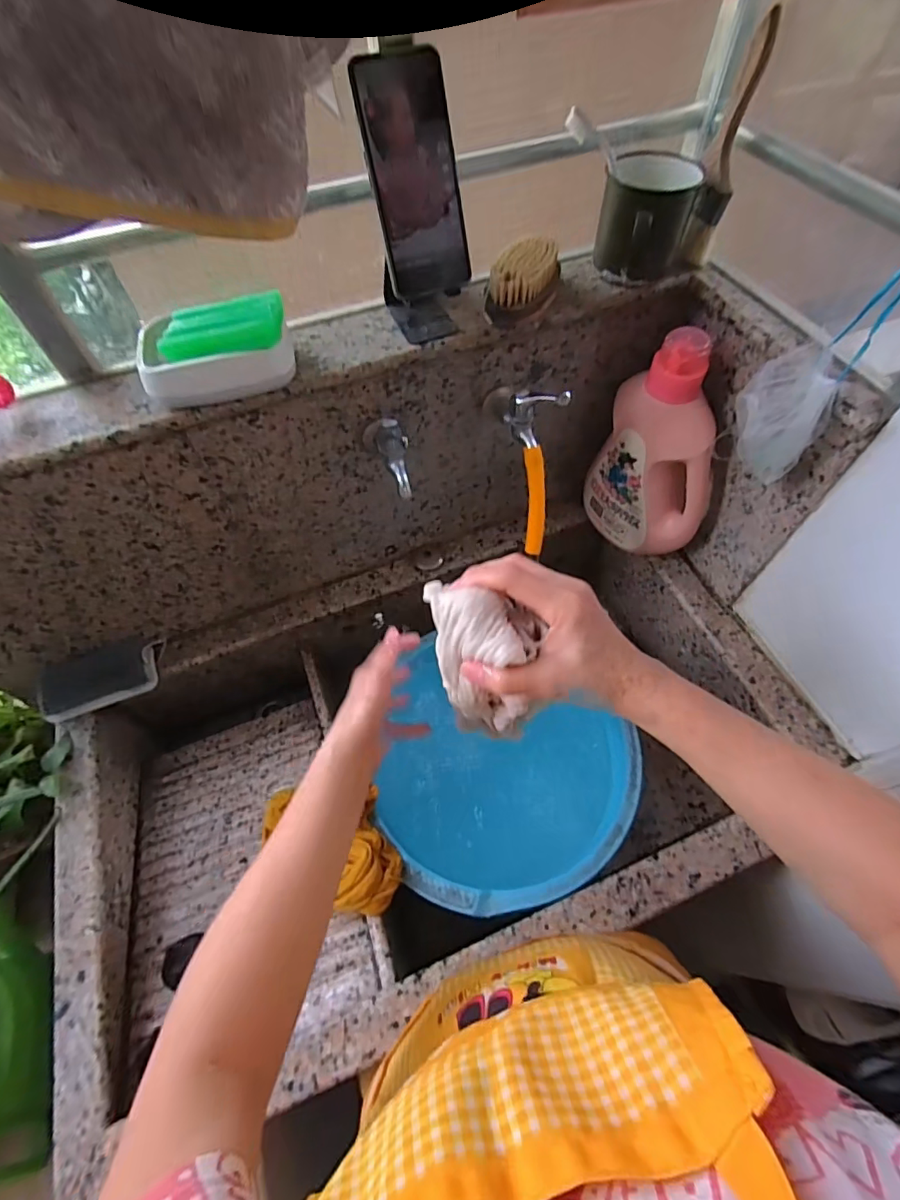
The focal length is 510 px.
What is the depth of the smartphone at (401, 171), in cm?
44.3
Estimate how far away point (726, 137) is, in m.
0.497
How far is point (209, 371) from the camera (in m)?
0.451
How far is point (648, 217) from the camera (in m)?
0.487
